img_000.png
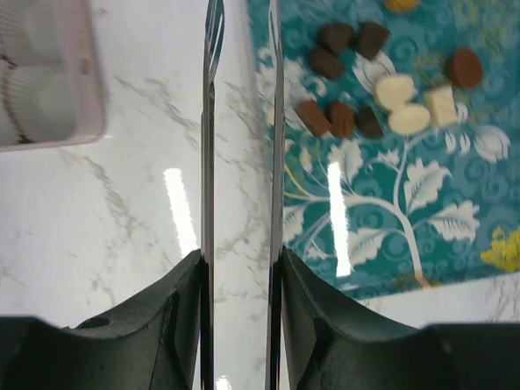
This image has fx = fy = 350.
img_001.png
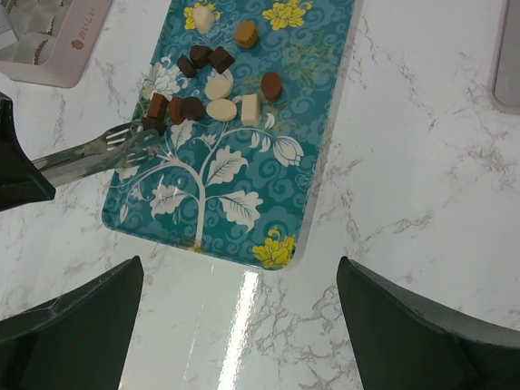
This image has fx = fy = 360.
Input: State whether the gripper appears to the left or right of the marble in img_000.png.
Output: right
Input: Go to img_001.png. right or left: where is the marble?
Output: right
